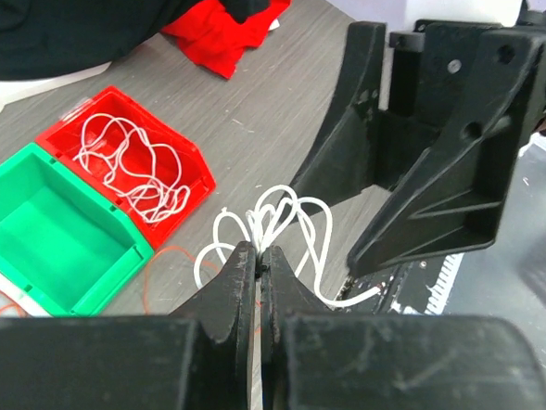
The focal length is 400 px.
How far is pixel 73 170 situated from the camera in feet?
1.432

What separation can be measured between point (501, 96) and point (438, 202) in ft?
0.171

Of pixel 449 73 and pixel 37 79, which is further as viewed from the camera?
pixel 37 79

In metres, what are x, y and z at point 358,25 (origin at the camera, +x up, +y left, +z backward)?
(0.099, -0.047, -0.220)

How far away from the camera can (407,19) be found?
216mm

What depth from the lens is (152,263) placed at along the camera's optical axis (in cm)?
49.4

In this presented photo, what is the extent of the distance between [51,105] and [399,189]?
21.24 inches

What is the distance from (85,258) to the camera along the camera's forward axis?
47.3 cm

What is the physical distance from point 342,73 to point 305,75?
499 mm

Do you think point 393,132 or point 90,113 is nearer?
point 393,132

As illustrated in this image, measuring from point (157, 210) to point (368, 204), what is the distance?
0.318m

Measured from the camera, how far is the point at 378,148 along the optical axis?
0.816 feet

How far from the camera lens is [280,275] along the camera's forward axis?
10.9 cm

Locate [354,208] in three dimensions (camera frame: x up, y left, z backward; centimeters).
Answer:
(-0.5, -12.2, -60.9)

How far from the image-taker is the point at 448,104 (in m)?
0.204

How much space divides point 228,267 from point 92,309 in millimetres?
366

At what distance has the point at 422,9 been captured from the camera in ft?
0.679

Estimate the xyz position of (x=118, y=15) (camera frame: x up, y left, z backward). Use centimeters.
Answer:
(26.4, 21.5, -54.5)

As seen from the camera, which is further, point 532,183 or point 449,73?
point 532,183

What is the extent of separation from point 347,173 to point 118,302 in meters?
0.344

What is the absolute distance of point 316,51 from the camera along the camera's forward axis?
738mm

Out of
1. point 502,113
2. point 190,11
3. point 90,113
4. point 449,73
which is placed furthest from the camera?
point 190,11

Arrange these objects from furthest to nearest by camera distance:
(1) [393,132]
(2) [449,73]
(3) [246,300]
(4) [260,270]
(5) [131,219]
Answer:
(5) [131,219] > (1) [393,132] > (2) [449,73] > (4) [260,270] > (3) [246,300]
